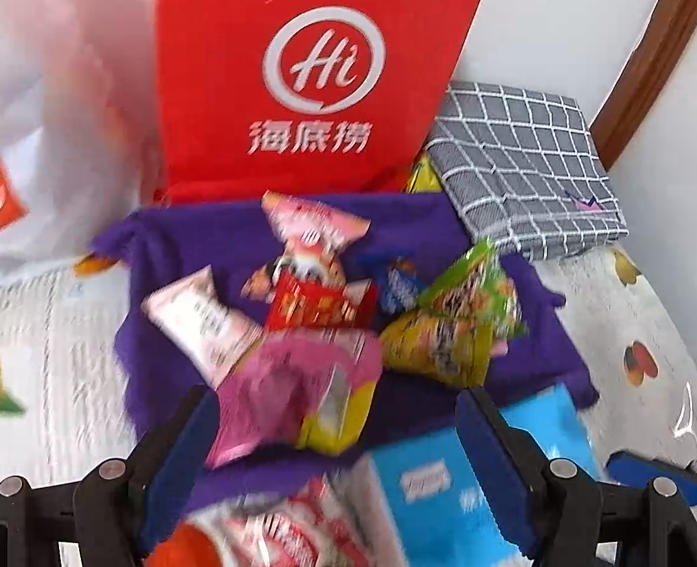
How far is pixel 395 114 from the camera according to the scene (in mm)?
293

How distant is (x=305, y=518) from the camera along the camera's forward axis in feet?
0.62

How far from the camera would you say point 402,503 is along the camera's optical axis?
170 mm

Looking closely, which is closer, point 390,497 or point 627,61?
point 390,497

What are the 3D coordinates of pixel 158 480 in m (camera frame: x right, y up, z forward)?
(-0.040, -0.042, 0.068)

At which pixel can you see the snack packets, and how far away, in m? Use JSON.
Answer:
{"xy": [321, 319], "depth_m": 0.247}

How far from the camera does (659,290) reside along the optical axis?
0.55m

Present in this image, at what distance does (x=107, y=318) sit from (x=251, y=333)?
113mm

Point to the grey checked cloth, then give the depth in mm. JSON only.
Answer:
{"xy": [528, 168], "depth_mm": 416}

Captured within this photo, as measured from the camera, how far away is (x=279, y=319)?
0.26 meters

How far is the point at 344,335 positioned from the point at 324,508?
0.11 meters

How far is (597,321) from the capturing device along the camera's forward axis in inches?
14.73

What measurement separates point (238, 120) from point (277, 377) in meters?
0.18

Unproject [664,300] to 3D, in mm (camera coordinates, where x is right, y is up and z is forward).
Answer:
(588, -29, 539)

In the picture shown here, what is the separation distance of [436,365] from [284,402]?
118mm

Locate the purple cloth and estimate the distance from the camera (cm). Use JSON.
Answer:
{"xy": [157, 243], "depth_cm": 26.3}

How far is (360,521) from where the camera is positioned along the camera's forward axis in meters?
0.20

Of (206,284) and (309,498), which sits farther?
(206,284)

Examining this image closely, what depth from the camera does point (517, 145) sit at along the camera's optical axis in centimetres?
43.7

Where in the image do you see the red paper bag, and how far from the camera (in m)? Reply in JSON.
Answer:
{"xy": [308, 67], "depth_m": 0.234}

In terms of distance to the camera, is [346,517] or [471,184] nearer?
[346,517]
